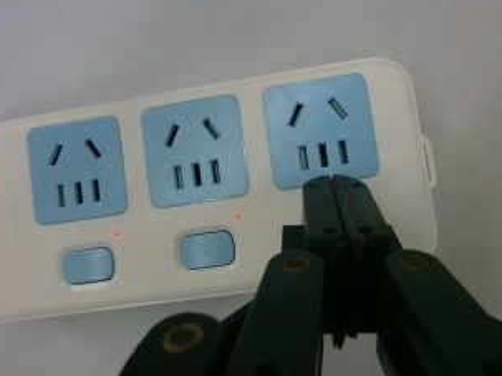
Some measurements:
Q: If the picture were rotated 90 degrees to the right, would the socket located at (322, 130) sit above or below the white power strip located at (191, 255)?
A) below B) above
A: A
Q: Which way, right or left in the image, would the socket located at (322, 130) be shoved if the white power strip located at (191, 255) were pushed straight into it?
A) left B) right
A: B
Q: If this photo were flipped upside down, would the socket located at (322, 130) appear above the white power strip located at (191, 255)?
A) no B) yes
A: A
